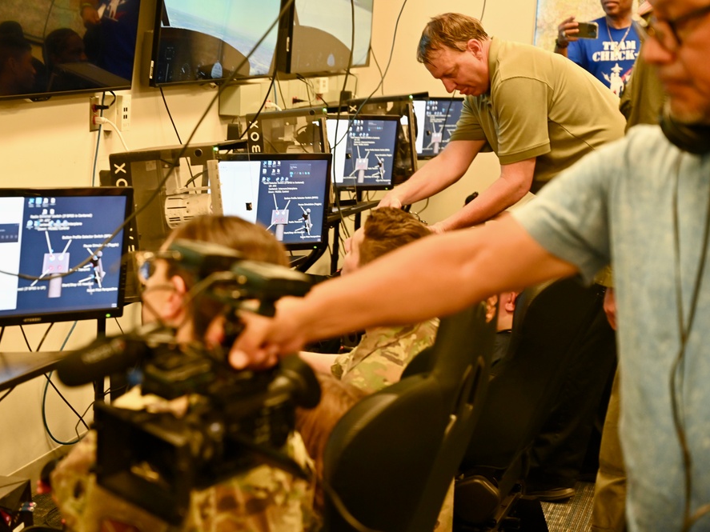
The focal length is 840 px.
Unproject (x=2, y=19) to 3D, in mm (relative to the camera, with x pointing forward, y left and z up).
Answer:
(2696, 1147, 801)

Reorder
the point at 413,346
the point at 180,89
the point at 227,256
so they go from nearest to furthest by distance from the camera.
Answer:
the point at 227,256 < the point at 413,346 < the point at 180,89

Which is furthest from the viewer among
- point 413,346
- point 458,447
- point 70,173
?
point 70,173

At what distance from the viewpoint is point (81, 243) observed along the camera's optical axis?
96.1 inches

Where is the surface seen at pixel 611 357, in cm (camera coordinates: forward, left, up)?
(268, -82, -29)

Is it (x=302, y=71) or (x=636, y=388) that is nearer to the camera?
(x=636, y=388)

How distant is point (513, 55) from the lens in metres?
3.21

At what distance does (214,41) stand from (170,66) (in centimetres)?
39

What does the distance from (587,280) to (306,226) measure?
2485mm

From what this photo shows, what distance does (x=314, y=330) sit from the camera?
115cm

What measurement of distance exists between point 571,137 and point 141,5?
1905 mm

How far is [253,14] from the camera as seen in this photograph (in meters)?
4.31

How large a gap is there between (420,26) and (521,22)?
74cm

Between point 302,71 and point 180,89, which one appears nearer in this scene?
point 180,89

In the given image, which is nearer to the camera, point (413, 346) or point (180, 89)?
point (413, 346)

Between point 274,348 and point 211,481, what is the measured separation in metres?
0.19

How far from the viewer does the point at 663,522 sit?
1.06 m

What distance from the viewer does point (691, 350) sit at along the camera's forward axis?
1.03m

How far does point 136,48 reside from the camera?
3.61 metres

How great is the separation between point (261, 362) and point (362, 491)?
1.14 feet

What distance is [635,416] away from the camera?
1079mm

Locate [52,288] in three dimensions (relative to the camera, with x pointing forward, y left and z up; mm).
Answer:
(2402, 875, -65)

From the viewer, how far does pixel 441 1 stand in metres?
6.17
